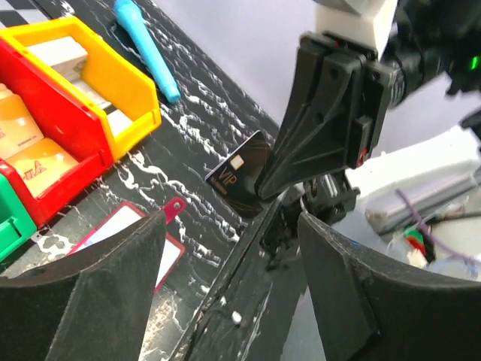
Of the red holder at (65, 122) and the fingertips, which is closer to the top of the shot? The red holder at (65, 122) is nearer the top of the shot than the fingertips.
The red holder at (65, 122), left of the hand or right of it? Left, judging by the image.
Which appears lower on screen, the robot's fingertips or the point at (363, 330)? The point at (363, 330) is lower in the photo.
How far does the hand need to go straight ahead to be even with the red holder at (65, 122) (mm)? About 195 mm, forward only.
